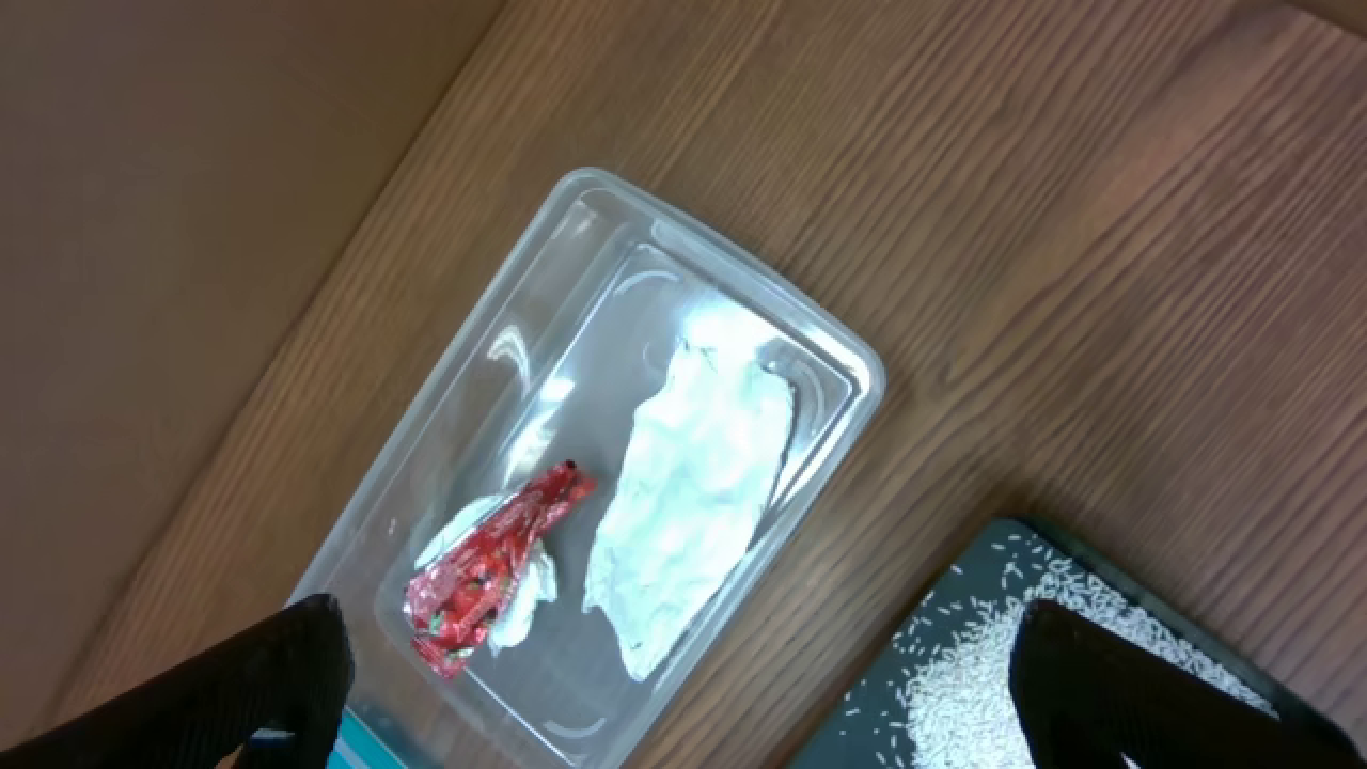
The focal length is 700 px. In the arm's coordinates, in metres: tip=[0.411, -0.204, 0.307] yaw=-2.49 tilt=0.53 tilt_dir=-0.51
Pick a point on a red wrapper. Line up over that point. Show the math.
Red wrapper: pixel (458, 594)
Where the gripper would land: (803, 471)
Gap right in the picture ≈ -0.196 m
Gap up in the picture ≈ -0.073 m
Picture right, in the arm's axes = (cos(yaw), sin(yaw)) = (cos(-2.49), sin(-2.49)) = (-0.795, -0.606)
Picture up, in the arm's axes = (-sin(yaw), cos(yaw)) = (0.606, -0.795)
Move = gap right × picture right + gap up × picture up = -0.196 × (-0.795, -0.606) + (-0.073) × (0.606, -0.795) = (0.112, 0.177) m
Goal = tip + move = (0.411, -0.204) + (0.112, 0.177) = (0.523, -0.027) m
Distance to move = √(0.112² + 0.177²) = 0.209 m
Lined up already (within 0.02 m)? 0.209 ≥ 0.02, so no
